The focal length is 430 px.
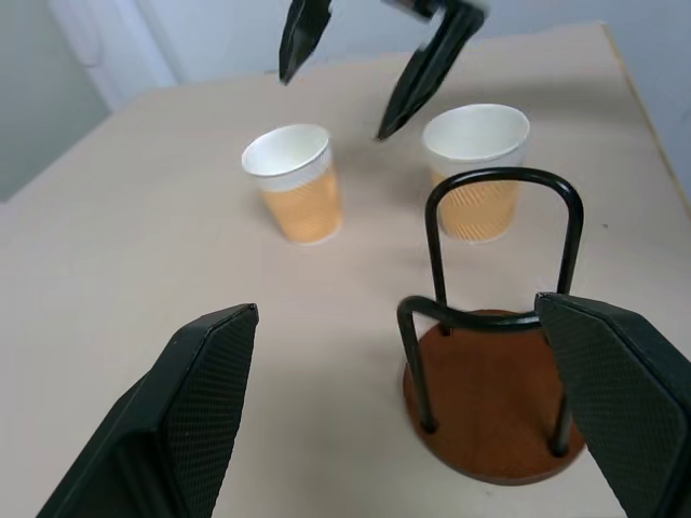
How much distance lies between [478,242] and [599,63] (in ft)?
1.014

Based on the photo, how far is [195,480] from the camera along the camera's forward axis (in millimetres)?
67

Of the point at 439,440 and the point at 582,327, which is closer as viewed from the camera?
the point at 582,327

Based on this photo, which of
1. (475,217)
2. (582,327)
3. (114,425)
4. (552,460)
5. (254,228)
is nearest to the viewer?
(114,425)

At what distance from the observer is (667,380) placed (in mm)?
62

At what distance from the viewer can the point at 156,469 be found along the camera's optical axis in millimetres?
60

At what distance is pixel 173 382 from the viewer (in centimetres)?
6.6

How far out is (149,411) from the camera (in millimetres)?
61

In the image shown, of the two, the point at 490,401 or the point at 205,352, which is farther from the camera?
the point at 490,401

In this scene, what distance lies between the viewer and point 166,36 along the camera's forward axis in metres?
0.801

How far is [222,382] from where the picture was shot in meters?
0.079

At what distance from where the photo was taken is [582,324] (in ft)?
0.274

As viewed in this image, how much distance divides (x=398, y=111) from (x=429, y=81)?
2.2cm

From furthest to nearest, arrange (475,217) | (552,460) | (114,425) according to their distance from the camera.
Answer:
(475,217)
(552,460)
(114,425)

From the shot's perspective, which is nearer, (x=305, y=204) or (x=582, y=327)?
(x=582, y=327)

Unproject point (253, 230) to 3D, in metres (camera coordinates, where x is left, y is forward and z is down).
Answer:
(0.086, 0.399, -0.028)

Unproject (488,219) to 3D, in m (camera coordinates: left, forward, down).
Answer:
(-0.105, 0.312, -0.030)

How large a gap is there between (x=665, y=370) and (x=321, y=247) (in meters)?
0.307

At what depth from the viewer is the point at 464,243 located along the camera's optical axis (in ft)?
1.064

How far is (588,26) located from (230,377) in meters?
0.639

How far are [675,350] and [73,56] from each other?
1.085 m

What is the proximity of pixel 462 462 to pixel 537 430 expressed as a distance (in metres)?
0.042

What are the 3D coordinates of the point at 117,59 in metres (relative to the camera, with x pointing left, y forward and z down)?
(0.457, 0.841, -0.403)
